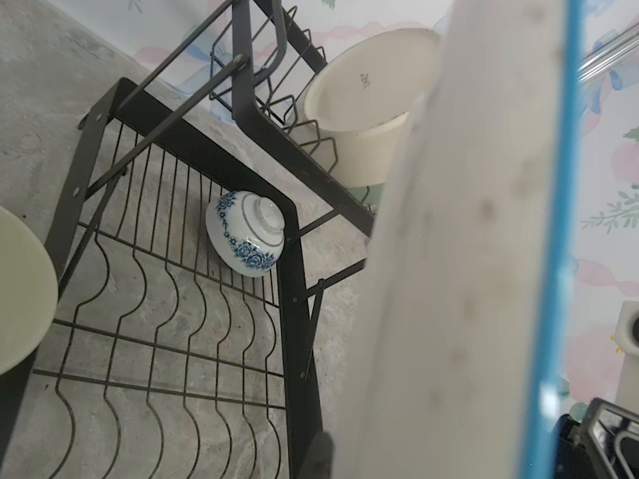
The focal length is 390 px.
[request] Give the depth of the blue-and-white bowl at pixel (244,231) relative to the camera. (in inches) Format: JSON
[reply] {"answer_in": 19.6}
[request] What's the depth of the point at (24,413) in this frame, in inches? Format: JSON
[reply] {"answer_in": 12.3}
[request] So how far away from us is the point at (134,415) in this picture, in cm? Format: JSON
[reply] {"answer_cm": 36.8}
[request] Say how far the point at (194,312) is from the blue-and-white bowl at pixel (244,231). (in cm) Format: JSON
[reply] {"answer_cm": 10.4}
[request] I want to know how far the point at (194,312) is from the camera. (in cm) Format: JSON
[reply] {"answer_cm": 46.6}
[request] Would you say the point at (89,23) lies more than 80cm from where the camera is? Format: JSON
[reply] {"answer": false}
